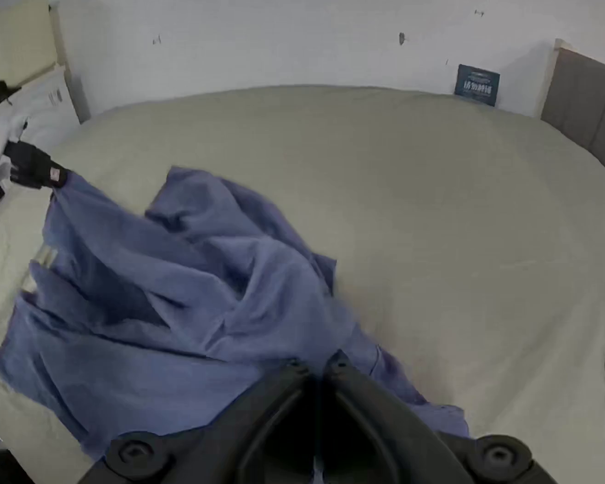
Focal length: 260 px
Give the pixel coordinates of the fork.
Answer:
This photo doesn't show any fork.
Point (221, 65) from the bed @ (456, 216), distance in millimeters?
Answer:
1008 millimetres.
